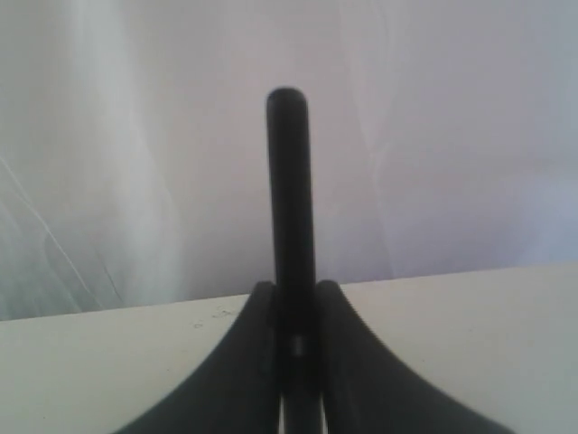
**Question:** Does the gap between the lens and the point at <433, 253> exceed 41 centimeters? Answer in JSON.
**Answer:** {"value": true}

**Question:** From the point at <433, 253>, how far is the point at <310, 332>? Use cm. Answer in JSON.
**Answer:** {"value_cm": 49.0}

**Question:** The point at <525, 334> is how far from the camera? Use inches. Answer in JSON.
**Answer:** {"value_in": 15.2}

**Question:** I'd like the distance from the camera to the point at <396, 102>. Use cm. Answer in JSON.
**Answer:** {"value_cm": 45.9}

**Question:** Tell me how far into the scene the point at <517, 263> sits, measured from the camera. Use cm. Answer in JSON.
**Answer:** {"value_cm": 54.7}

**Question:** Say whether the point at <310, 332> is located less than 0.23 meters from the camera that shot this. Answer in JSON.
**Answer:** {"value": true}

